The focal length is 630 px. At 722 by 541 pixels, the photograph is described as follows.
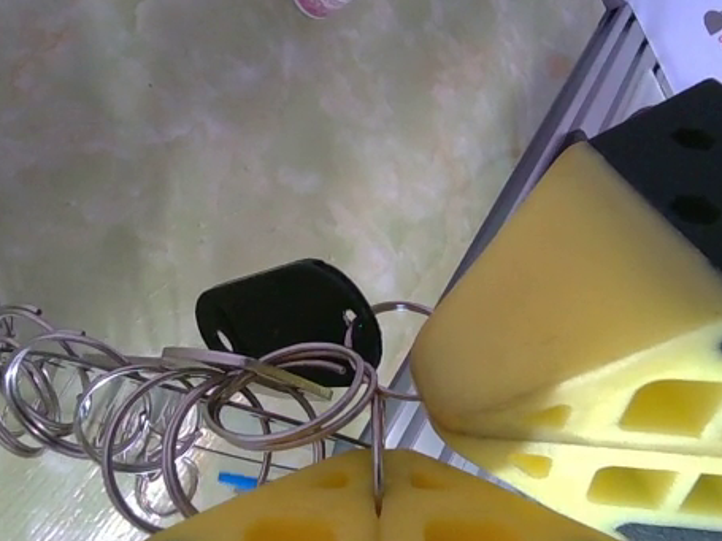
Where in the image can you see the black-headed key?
[291, 319]

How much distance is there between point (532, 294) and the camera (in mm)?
79

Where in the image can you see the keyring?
(118, 399)

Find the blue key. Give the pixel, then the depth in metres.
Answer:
(237, 478), 0.267 metres

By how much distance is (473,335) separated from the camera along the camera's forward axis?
0.269ft

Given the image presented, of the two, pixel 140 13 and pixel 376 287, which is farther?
pixel 376 287

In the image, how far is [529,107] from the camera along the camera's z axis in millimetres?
464

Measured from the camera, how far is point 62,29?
0.24 meters

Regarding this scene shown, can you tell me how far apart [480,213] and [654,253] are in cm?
34.0

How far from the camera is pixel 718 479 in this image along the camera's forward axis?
0.09m

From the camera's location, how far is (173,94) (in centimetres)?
27.1

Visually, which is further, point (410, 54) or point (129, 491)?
point (410, 54)

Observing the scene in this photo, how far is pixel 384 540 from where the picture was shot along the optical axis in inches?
2.64

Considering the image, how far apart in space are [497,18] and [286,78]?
0.22 m

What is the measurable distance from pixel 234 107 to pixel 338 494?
0.801ft

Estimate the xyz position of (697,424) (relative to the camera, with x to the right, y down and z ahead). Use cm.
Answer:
(4.1, 1.9, 7.6)

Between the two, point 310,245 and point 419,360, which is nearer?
point 419,360

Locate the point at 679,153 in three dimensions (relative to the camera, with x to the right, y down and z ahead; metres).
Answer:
(0.044, -0.016, 0.083)

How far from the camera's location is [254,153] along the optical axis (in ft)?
0.97

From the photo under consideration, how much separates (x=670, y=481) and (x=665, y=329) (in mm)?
30
